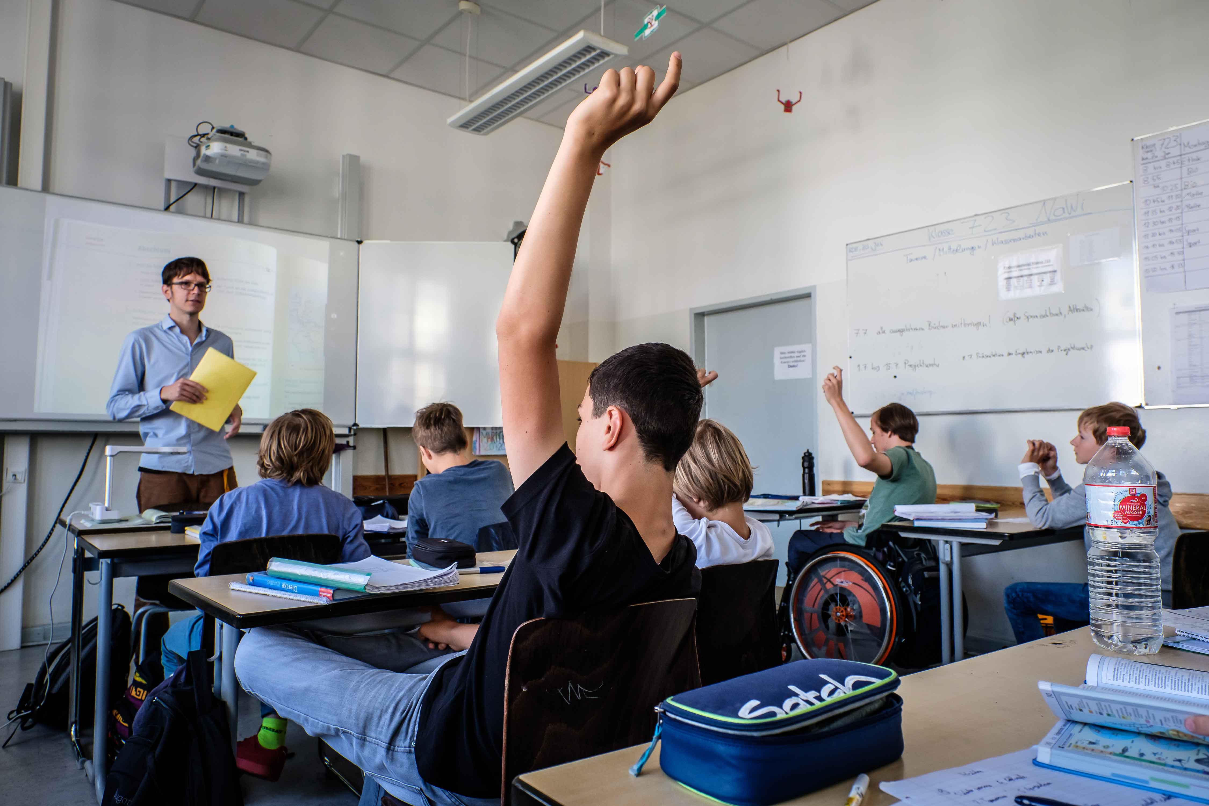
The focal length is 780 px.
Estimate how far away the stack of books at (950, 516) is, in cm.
285.4
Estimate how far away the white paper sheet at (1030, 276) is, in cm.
372.5
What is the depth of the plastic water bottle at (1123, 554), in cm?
122.4
